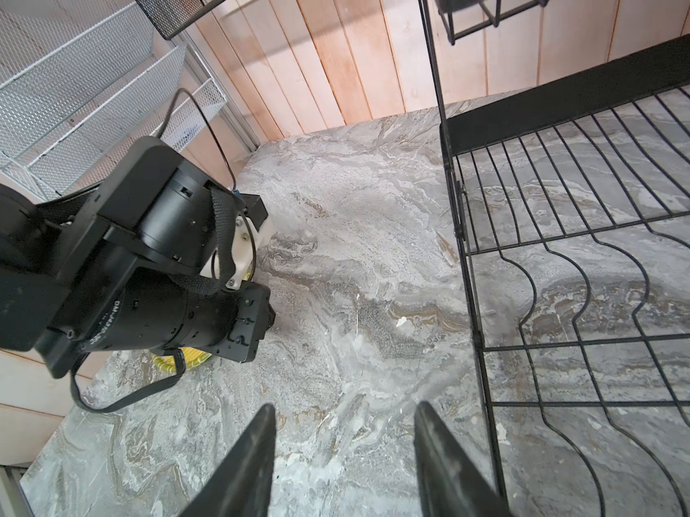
Does the gap between the lens and the surface at (494, 185) exceed 140 millimetres?
[A] No
[B] Yes
Answer:
B
Compare the surface at (583, 343) with the surface at (343, 291): which one is closer to the camera?
[A] the surface at (343, 291)
[B] the surface at (583, 343)
Answer:
B
Am I right that the surface at (424, 355) is closer to the camera than the surface at (647, 476), or not?
[A] Yes
[B] No
Answer:
B
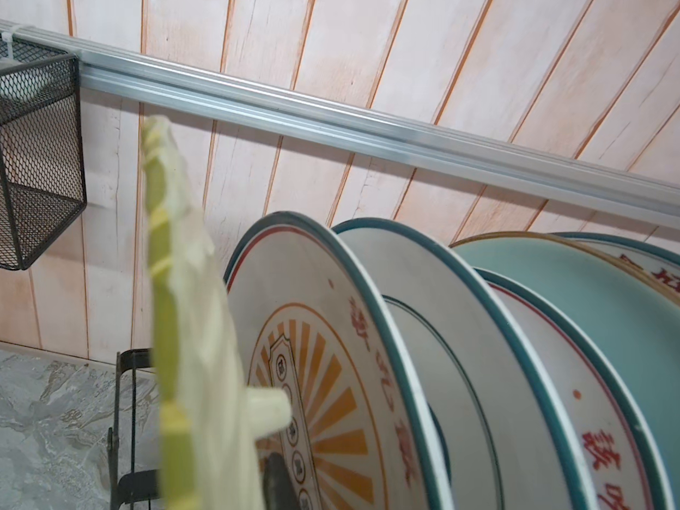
Does the gap between the lens and the surface at (637, 72) exceed 700 millimetres?
[A] Yes
[B] No
Answer:
B
Compare the surface at (594, 478) with the surface at (612, 71): which one is closer to the camera?
[A] the surface at (594, 478)
[B] the surface at (612, 71)
Answer:
A
Am I right that the surface at (526, 441) is closer to the camera than the surface at (598, 103), or not?
[A] No
[B] Yes
Answer:
B
